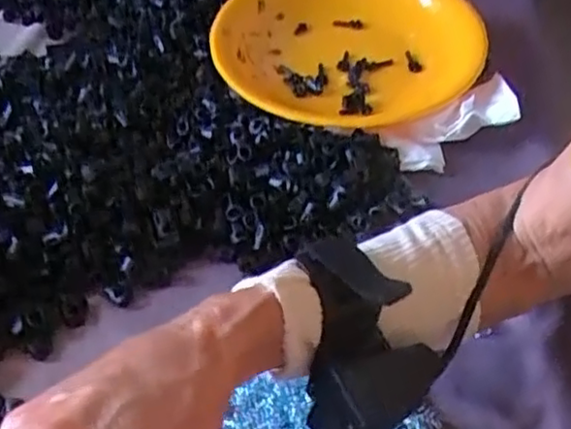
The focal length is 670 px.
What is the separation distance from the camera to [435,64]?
636 mm

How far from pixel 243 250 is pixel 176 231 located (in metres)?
0.049

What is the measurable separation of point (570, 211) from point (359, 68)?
0.350m

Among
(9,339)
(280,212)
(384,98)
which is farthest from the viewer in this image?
(384,98)

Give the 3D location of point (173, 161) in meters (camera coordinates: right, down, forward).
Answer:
(-0.084, -0.039, 0.513)

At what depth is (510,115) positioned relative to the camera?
553mm

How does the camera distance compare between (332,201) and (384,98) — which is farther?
(384,98)

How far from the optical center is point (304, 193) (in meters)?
0.488

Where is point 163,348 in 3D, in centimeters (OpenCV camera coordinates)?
(-4.6, 5.1, 25.2)

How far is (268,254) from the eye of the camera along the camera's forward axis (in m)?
0.484

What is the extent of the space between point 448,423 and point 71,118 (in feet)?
1.176

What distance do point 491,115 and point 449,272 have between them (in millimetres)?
263

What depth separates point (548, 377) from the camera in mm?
410

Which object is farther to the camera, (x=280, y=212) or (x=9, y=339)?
(x=280, y=212)

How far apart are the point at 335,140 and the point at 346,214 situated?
0.079 metres

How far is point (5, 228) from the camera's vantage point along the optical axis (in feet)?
1.473

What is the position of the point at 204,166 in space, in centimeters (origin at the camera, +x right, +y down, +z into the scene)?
(-6.1, -3.6, 51.3)

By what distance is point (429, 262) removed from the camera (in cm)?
33.2

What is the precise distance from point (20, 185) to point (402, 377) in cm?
29.6

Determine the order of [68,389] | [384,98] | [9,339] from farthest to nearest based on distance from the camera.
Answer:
[384,98] → [9,339] → [68,389]

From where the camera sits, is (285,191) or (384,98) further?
(384,98)

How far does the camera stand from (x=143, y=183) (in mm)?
489

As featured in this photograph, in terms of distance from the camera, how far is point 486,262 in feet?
1.151
